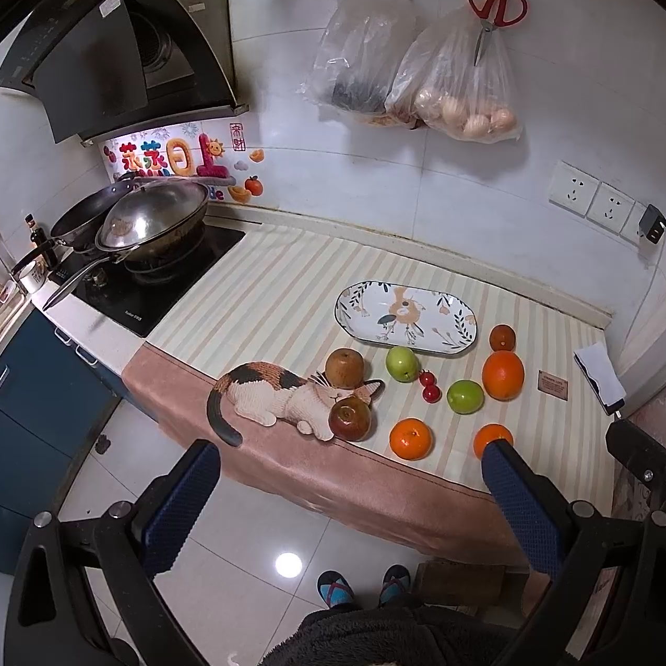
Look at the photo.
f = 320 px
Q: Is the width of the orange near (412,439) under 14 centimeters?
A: yep
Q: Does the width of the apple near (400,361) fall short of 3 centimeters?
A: nope
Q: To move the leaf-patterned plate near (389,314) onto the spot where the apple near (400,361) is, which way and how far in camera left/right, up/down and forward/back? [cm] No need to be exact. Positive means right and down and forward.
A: (+0, +9, -11)
